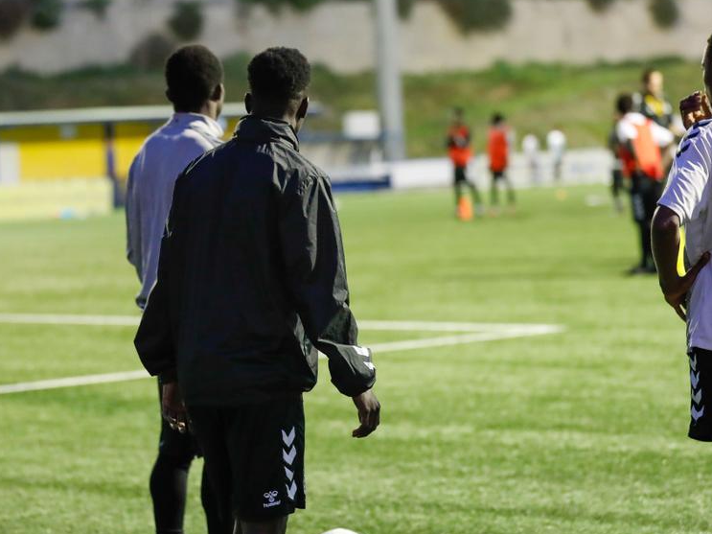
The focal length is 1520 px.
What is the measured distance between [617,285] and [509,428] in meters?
8.39

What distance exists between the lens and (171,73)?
5.98m

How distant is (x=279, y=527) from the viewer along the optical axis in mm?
4681

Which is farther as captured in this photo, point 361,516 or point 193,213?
point 361,516

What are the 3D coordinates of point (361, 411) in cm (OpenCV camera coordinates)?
(2, 43, 453)

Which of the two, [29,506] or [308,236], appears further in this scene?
[29,506]

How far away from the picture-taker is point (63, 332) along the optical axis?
15.7 meters

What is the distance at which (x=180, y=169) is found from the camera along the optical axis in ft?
19.2

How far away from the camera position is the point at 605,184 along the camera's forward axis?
5256cm

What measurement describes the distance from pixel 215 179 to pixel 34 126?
2255 inches

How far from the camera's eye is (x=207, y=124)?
5.95 m

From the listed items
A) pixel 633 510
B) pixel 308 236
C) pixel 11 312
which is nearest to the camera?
pixel 308 236

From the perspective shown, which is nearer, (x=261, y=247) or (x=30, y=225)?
(x=261, y=247)

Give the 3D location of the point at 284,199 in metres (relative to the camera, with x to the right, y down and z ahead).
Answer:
(-0.21, -0.20, 4.51)

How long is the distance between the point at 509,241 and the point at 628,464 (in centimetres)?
1761

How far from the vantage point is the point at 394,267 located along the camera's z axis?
21626 millimetres

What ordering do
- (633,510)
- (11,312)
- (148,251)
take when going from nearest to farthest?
(148,251), (633,510), (11,312)

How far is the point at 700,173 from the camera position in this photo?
4.89m

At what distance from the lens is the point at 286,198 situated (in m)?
4.51

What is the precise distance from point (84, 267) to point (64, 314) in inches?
273

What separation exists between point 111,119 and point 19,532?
177 feet

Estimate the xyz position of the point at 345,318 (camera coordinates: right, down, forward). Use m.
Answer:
(-0.03, 0.15, 4.54)

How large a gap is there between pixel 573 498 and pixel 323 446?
216 cm
